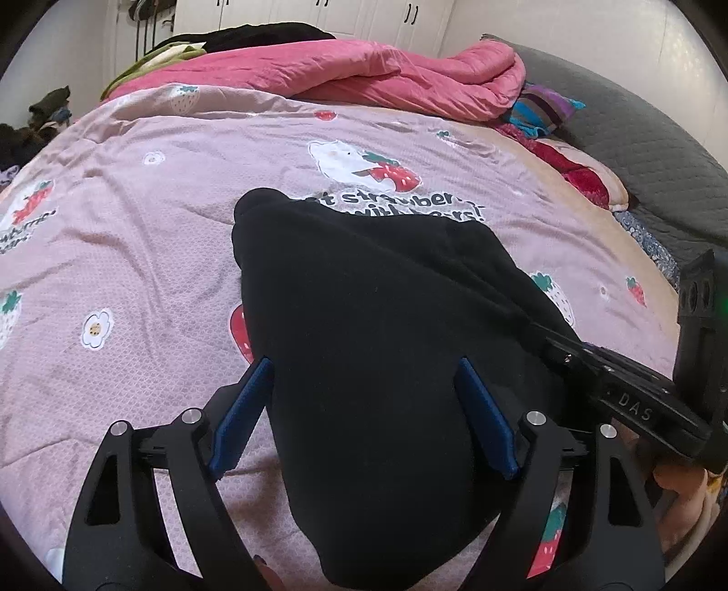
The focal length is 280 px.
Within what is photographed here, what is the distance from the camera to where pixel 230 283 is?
0.194 meters

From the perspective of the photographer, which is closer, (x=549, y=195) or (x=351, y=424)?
(x=351, y=424)

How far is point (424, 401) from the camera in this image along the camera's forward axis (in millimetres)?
112

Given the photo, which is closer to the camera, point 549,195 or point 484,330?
point 484,330

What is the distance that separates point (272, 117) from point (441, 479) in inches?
22.47

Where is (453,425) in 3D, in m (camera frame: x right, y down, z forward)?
(0.038, 0.057, 0.103)

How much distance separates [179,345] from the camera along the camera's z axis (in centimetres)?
15.2

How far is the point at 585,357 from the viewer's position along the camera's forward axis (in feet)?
0.394

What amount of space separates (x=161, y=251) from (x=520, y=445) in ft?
0.865

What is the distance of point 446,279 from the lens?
0.168 meters

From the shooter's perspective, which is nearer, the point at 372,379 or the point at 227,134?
the point at 372,379

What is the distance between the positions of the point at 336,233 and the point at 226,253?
10.2 centimetres

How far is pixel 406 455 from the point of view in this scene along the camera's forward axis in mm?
96

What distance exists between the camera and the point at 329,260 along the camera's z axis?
0.156 metres

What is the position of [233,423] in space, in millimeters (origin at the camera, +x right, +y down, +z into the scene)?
(-39, 41, 71)

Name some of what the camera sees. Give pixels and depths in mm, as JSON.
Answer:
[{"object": "pink strawberry-print quilt", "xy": [137, 237], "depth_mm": 188}, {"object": "crumpled rose-pink duvet", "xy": [364, 77], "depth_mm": 673}, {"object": "small black knit garment", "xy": [382, 346], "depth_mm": 128}]

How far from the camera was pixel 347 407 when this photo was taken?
0.109 metres

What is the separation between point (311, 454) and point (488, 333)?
0.116 m
